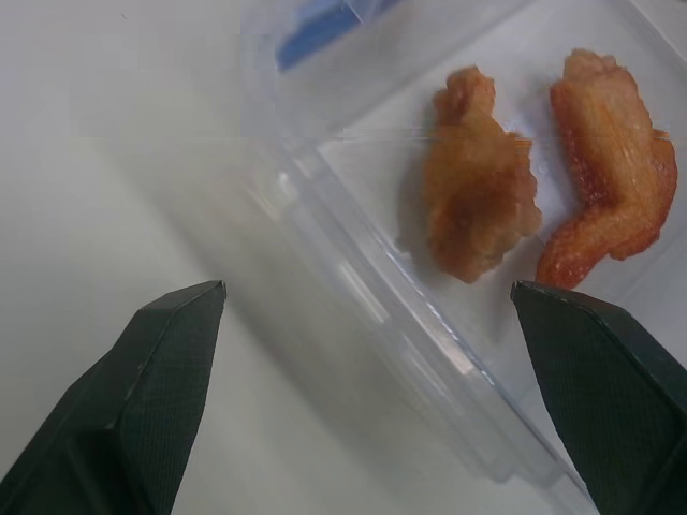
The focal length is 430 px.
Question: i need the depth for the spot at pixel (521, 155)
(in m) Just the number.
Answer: 0.14

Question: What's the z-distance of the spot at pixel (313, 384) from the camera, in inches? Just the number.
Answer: 5

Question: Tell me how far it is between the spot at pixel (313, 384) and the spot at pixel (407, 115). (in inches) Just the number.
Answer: 4

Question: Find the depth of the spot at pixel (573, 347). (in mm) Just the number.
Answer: 76

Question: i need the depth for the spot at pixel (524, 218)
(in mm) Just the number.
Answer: 136

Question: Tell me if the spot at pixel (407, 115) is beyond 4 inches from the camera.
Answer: Yes

